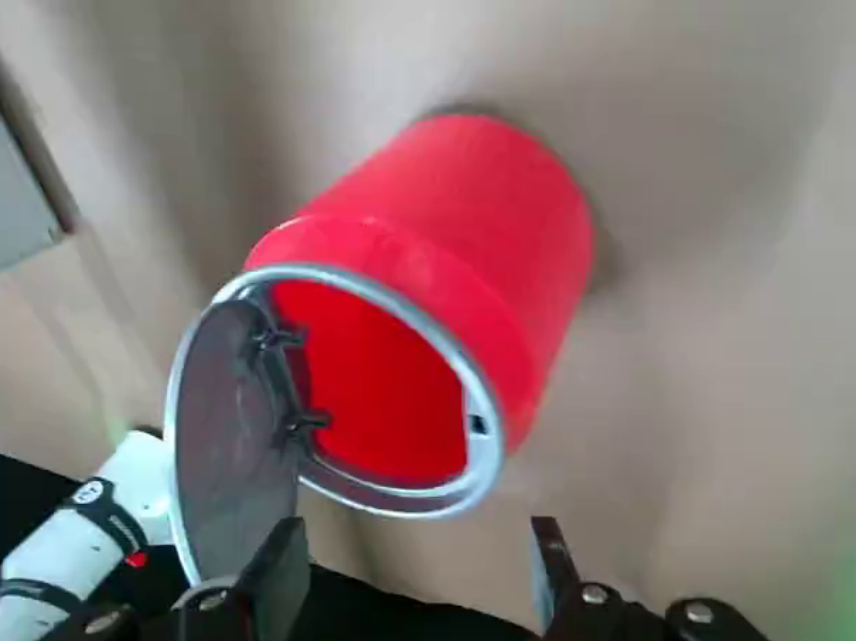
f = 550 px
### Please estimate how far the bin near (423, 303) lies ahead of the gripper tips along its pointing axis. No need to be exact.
around 3 inches

